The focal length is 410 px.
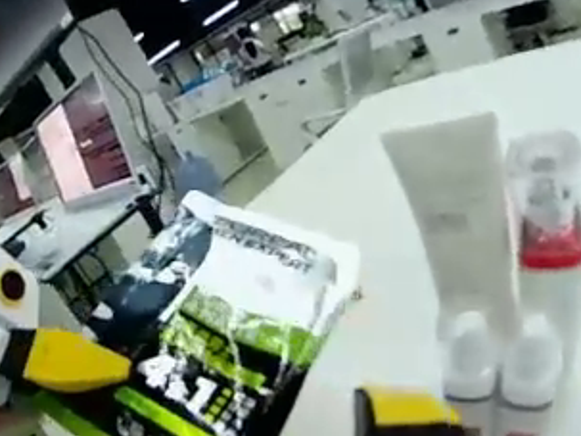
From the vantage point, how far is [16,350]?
0.471ft

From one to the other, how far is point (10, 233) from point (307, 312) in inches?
54.53

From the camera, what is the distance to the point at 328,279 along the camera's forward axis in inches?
6.88

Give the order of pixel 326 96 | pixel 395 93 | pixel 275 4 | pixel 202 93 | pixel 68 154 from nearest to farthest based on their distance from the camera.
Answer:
pixel 68 154, pixel 395 93, pixel 326 96, pixel 202 93, pixel 275 4

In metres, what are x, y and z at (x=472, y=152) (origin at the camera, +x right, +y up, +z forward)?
(0.086, 0.028, 0.170)

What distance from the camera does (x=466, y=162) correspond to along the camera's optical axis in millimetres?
173

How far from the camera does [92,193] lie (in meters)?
0.760

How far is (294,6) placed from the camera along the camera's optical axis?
4.987m

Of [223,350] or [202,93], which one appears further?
[202,93]

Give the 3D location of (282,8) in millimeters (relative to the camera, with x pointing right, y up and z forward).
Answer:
(52, 2835, 5014)

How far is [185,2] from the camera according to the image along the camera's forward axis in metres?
4.765

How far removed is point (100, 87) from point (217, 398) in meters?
0.645

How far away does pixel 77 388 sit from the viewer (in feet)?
0.463

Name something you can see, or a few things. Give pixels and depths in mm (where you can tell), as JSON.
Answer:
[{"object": "upright bottles", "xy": [530, 371]}, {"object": "green pouch", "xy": [223, 356], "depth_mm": 156}]

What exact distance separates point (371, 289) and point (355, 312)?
0.116 ft

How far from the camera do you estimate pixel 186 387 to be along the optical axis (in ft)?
0.484

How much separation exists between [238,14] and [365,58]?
384.7cm

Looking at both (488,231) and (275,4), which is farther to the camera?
(275,4)
